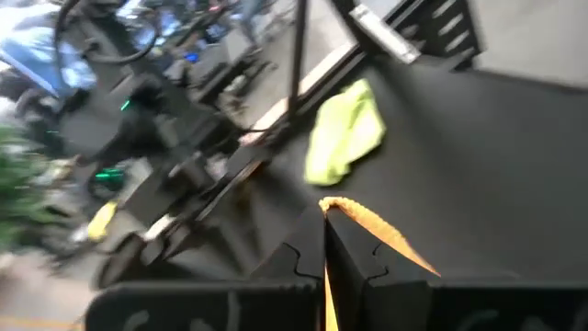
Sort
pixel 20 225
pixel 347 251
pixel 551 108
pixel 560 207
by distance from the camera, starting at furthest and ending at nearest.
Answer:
pixel 20 225, pixel 551 108, pixel 560 207, pixel 347 251

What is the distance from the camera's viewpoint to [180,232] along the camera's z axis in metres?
0.33

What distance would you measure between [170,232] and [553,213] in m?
0.37

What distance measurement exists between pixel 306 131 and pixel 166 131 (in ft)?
1.03

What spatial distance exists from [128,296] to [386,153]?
418mm

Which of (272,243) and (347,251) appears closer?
(347,251)

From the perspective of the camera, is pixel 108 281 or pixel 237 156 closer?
pixel 237 156

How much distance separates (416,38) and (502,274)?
20.95 inches

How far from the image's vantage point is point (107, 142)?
269 mm

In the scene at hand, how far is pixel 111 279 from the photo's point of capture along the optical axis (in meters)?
0.52

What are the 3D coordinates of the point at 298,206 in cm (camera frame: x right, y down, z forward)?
(0.3, 6.0, 47.5)

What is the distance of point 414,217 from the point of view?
335mm

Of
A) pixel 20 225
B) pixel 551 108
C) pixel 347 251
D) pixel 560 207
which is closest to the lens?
pixel 347 251

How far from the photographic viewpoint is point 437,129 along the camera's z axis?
0.39 meters

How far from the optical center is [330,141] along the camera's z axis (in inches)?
18.46

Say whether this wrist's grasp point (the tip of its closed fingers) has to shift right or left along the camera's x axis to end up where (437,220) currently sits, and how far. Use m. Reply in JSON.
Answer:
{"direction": "right", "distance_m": 0.141}

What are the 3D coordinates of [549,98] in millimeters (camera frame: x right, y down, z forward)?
(275, -75, 319)

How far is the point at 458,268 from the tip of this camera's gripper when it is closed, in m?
0.23

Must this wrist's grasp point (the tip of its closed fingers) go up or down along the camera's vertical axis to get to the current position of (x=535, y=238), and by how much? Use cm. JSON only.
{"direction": "down", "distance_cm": 4.0}

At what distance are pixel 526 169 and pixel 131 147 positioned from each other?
388 millimetres

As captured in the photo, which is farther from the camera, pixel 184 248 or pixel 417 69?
pixel 417 69

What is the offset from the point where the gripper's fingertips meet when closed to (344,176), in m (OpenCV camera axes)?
(0.062, -0.008, 0.341)

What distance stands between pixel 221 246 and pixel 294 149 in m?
0.30

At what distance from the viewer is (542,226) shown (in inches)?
9.91

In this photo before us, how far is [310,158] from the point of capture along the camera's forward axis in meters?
0.49

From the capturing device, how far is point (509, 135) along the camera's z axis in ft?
1.06

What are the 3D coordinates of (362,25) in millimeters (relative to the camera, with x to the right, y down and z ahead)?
(126, -272, 562)
